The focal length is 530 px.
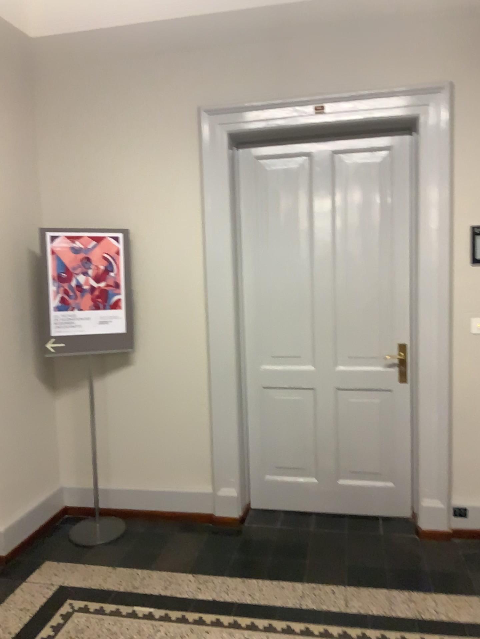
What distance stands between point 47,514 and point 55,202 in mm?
1919

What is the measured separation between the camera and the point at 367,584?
2.59 metres

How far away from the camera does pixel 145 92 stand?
10.4 feet

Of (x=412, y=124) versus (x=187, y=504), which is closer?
(x=412, y=124)

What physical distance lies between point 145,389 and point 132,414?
19 centimetres

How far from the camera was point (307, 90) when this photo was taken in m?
2.97

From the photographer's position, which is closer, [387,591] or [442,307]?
[387,591]

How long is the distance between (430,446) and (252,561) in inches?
46.8

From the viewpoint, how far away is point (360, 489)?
10.8 ft

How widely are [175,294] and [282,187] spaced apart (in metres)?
0.92

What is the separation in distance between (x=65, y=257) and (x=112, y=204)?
0.46 m

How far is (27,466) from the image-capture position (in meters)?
3.14

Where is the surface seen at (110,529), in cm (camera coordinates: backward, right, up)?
(-318, -77, -129)

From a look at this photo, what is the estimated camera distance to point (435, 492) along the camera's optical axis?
3070 millimetres

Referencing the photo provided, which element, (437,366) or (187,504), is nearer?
(437,366)

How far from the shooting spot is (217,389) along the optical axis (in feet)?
10.4

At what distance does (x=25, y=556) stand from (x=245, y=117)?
2709 mm

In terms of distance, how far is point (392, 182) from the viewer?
3109 millimetres

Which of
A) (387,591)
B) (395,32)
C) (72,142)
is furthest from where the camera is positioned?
(72,142)

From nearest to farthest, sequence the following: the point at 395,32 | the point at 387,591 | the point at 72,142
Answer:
the point at 387,591, the point at 395,32, the point at 72,142

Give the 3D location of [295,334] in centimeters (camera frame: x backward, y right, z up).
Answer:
(-330, 35, -14)

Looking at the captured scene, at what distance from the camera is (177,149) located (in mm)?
3164

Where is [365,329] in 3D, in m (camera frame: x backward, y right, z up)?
(-3.21, 0.76, -0.10)
